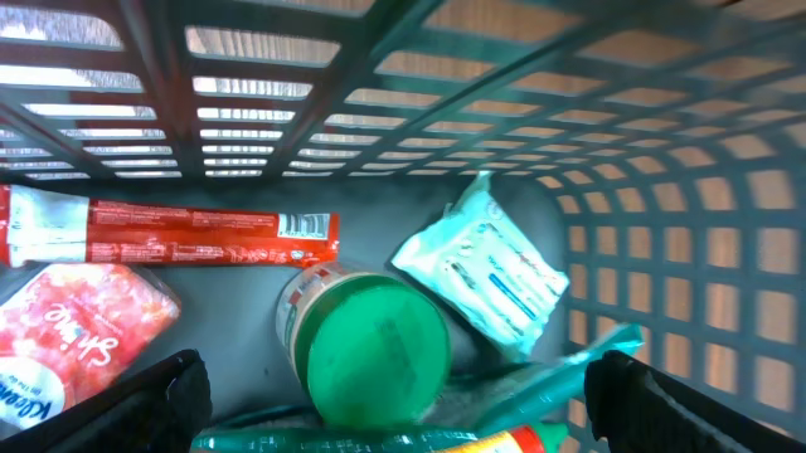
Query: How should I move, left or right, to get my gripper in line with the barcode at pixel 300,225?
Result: Left.
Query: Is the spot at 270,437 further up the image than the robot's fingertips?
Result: No.
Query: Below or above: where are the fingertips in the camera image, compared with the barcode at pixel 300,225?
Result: Below.
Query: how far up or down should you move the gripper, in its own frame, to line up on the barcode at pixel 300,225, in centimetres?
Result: 2.8 centimetres down.
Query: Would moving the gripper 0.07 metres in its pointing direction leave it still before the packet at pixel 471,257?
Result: Yes.
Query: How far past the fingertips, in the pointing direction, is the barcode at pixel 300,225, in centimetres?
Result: Around 13.5 centimetres.
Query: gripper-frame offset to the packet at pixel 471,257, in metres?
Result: 0.043 metres to the right; 0.058 metres down; 0.152 metres forward.
